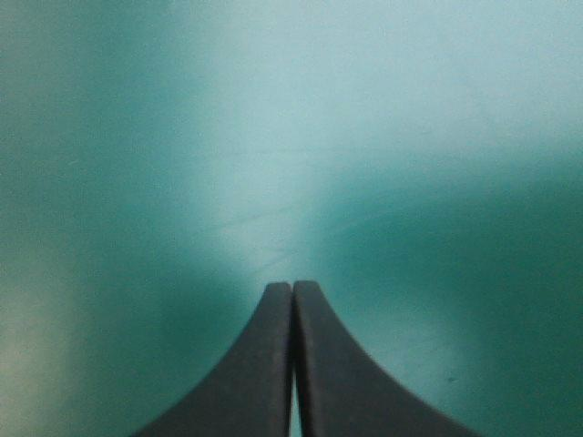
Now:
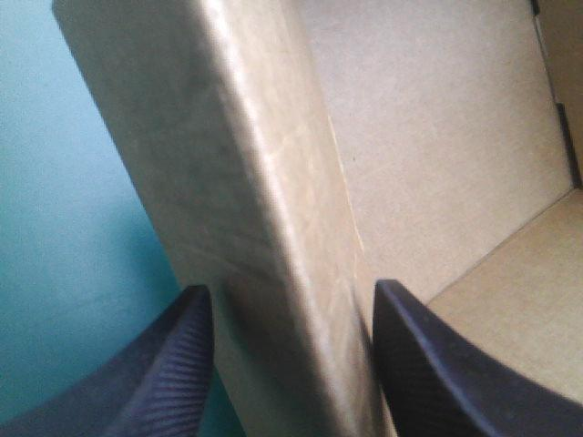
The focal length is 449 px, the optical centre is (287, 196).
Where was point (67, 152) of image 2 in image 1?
[548, 38]
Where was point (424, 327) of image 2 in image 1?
on the gripper
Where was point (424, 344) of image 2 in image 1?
on the gripper
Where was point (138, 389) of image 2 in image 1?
on the gripper
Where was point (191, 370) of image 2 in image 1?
on the gripper
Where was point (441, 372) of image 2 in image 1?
on the gripper
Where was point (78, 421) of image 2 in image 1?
on the gripper
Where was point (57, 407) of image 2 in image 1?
on the gripper
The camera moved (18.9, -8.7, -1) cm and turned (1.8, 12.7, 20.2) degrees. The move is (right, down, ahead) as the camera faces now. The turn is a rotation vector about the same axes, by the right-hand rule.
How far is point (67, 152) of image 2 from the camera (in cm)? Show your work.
In image 1: (548, 38)
Lens distortion: small
Corrected for the turn = (548, 38) rotated by (-1.8, -12.7, -20.2) degrees = (369, 9)
Disparity in x = 369 - 67 = 302 px
Pixels from centre = 369 - 287 = 82 px
Depth = (focal length * move right - pixels from centre * move ahead) / disparity = (449 * 18.9 - 82 * (-1)) / 302 = (8486.1 - (-82)) / 302 = 8568.1 / 302 = 28.4 cm
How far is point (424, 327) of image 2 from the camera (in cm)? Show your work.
In image 1: it moves with the camera, so can't triangulate
Depth ≈ 9.0 cm
